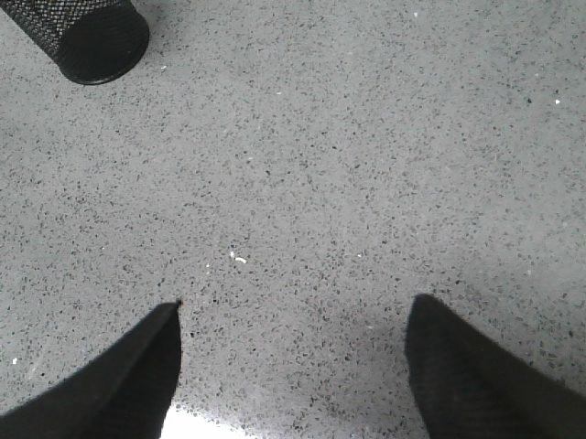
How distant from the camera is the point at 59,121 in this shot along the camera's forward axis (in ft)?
1.204

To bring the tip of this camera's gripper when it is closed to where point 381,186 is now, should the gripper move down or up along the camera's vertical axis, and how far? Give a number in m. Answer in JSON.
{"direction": "up", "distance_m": 0.048}

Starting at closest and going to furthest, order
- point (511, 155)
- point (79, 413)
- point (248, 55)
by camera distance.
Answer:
point (79, 413), point (511, 155), point (248, 55)

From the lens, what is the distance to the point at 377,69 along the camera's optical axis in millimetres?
338

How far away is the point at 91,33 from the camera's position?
13.13 inches

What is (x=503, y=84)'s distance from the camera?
31.6cm

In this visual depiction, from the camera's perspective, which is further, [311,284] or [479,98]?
[479,98]

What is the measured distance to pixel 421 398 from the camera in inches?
4.19

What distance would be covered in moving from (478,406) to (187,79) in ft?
1.114

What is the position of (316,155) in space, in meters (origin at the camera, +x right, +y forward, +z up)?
(0.014, 0.319, 0.039)

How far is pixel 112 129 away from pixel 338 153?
0.592 ft

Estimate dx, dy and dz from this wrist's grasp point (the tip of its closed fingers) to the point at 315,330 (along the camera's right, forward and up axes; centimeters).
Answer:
(1.1, 15.7, -4.2)

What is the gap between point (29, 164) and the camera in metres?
0.355

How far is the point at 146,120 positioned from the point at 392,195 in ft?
0.653

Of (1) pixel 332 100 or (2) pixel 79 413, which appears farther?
(1) pixel 332 100

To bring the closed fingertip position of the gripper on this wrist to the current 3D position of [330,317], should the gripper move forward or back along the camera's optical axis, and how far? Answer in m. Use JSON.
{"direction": "forward", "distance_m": 0.158}

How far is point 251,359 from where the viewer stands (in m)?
0.273

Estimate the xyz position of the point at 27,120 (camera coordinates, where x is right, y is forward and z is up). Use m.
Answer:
(-0.221, 0.372, 0.074)

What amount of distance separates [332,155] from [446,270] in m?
0.109

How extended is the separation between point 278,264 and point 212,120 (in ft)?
0.419

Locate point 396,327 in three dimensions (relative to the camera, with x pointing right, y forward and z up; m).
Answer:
(0.060, 0.267, -0.070)

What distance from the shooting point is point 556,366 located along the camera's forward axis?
0.247 metres

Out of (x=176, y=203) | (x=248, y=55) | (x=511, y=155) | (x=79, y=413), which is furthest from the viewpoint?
(x=248, y=55)

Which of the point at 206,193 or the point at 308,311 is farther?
the point at 206,193

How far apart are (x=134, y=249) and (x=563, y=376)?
274 mm

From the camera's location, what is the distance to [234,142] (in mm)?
333

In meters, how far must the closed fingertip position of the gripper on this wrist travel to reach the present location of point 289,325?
0.165
